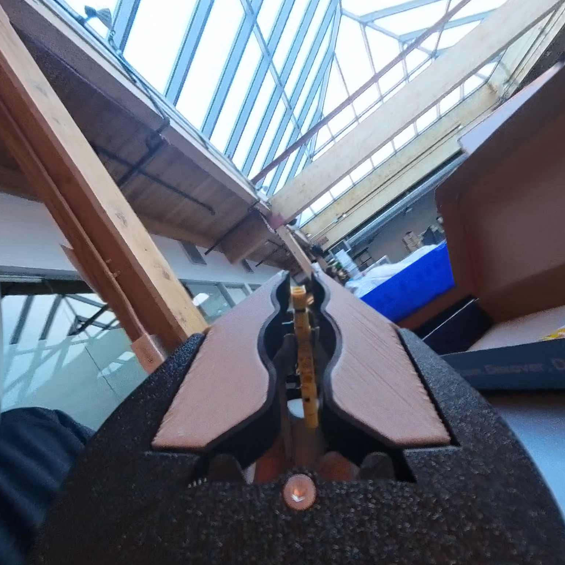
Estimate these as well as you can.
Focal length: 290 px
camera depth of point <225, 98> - 15.0 feet
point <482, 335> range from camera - 1.7 feet
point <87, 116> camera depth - 9.0 feet
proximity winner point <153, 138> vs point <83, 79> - point <83, 79>
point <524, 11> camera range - 14.3 feet
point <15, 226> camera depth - 8.2 feet
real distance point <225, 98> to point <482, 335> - 16.5 feet
